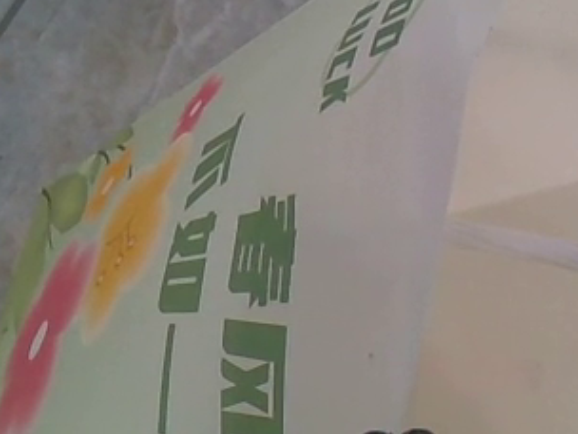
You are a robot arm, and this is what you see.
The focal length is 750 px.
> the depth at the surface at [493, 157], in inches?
About 8.9 in.
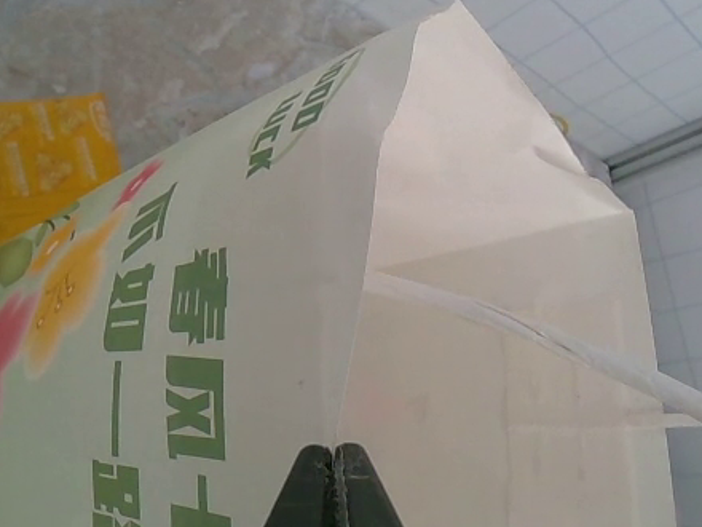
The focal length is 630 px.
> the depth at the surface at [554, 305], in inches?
About 10.8 in.
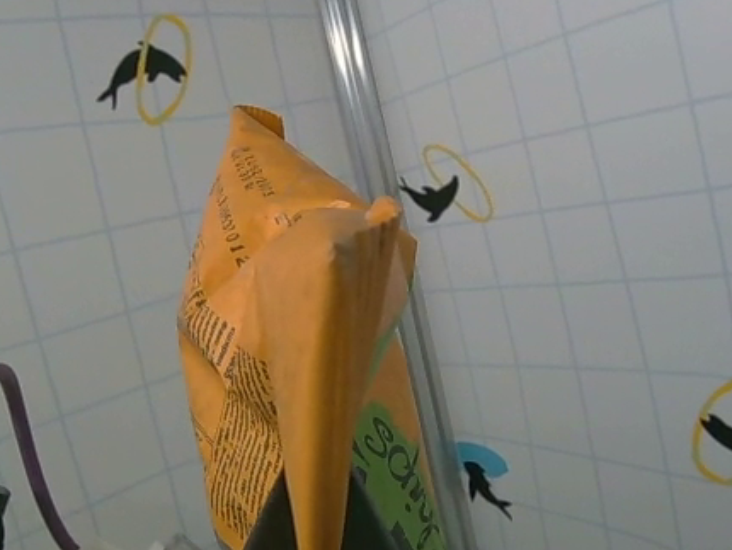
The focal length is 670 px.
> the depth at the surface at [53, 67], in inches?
About 21.8 in.
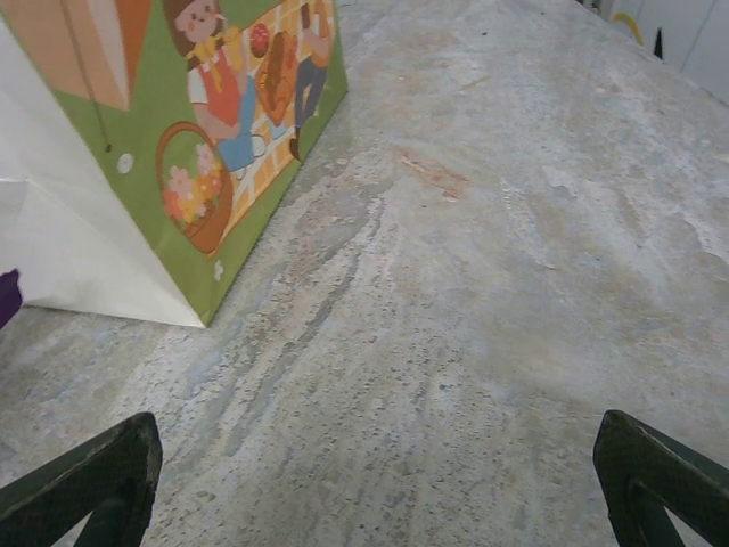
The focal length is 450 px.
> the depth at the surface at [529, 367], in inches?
About 5.9 in.
